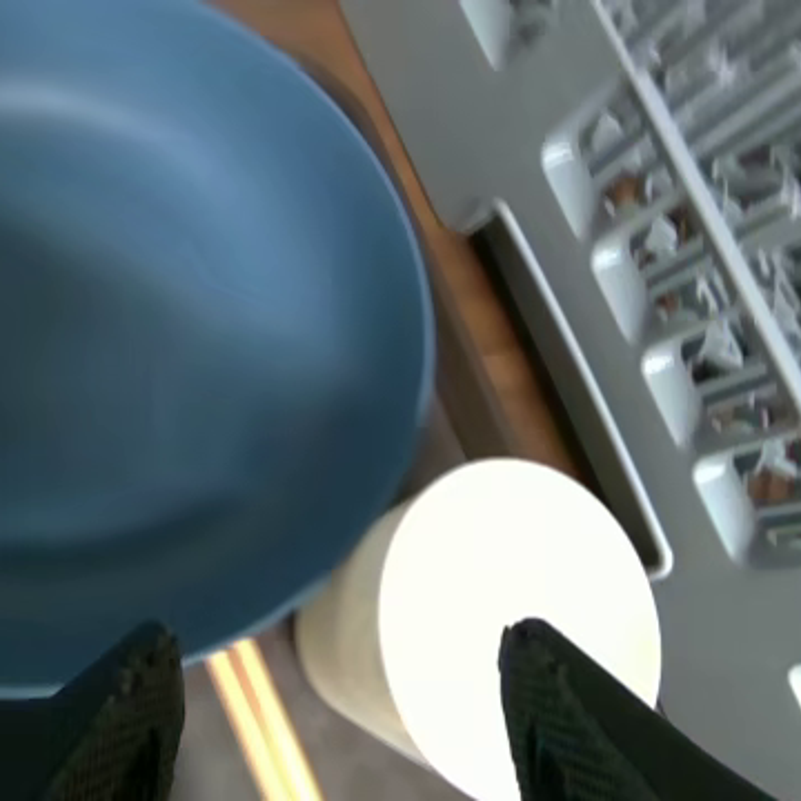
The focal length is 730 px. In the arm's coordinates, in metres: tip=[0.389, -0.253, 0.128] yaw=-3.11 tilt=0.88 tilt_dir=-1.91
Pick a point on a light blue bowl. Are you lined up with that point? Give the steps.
Light blue bowl: at (27, 359)
Going straight down, the gripper lands at: (197, 656)
Gap right in the picture: about -0.044 m
Gap up in the picture: about 0.082 m
Picture right, in the arm's axes = (cos(yaw), sin(yaw)) = (cos(-3.11), sin(-3.11)) = (-1.000, -0.032)
Picture up, in the arm's axes = (-sin(yaw), cos(yaw)) = (0.032, -1.000)
Move = gap right * picture right + gap up * picture up = -0.044 * (-1.000, -0.032) + 0.082 * (0.032, -1.000) = (0.047, -0.081) m
New position = tip + move = (0.389, -0.253) + (0.047, -0.081) = (0.436, -0.334) m
Length of the move = sqrt(0.047^2 + (-0.081)^2) = 0.094 m
Lined up (within 0.02 m)? 0.094 >= 0.02, so no
